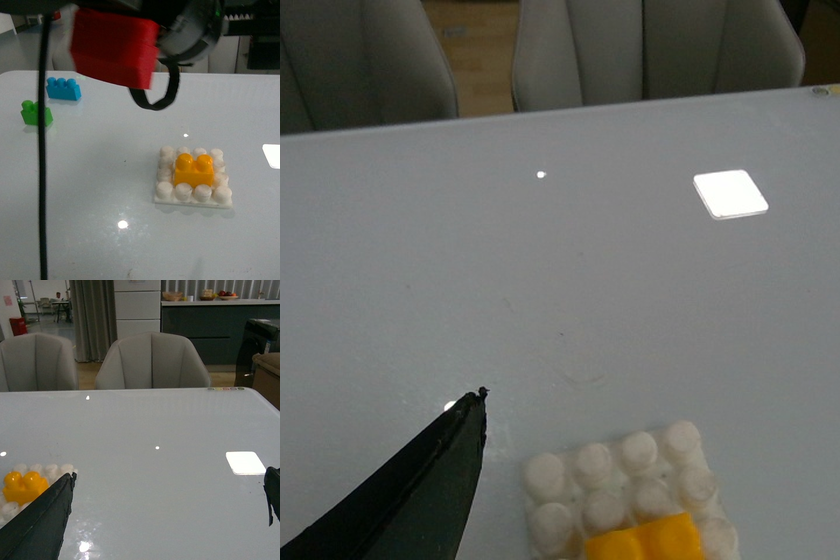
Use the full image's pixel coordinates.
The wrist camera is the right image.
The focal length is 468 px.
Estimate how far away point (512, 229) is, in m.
0.494
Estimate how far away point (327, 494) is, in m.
0.312
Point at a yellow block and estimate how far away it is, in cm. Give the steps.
Location: (644, 543)
Endpoints: (595, 535), (699, 535)
Size in the image = 699 - 595 = 104 px
Actual size ~ 5.7 cm
Depth = focal length * actual size / size in the image = 468 * 5.7 / 104 = 25.6 cm
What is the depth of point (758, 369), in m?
0.392
